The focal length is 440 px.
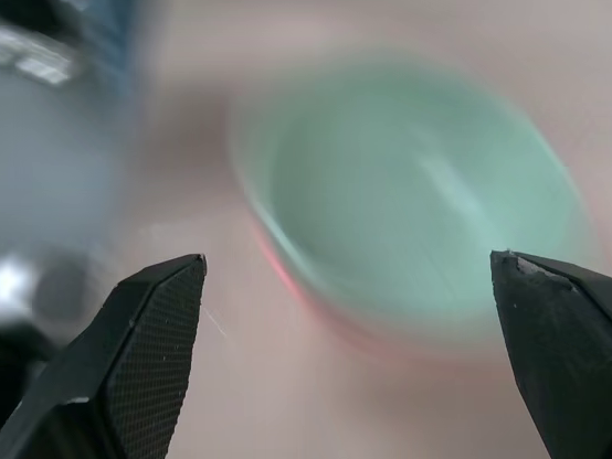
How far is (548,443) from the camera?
75 millimetres

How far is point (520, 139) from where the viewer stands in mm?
235

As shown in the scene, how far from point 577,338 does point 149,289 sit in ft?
0.230

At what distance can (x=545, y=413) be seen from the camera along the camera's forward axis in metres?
0.076

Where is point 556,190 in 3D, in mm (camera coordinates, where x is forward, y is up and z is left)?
(219, 20, -128)

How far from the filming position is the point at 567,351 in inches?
2.78

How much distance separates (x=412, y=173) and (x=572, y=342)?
0.168 meters

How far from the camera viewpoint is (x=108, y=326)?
0.067 m

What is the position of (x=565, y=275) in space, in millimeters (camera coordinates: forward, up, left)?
(77, -8, -46)

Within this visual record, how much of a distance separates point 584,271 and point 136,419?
0.267ft

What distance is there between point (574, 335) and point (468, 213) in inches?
6.13

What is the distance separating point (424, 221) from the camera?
0.217m

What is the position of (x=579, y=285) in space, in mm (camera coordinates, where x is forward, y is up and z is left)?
(73, -9, -46)

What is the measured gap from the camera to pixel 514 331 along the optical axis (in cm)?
9.0

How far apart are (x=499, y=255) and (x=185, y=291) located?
7.1 cm

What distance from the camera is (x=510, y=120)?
0.242m

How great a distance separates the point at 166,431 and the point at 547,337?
0.070m

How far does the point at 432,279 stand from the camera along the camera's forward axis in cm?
19.8
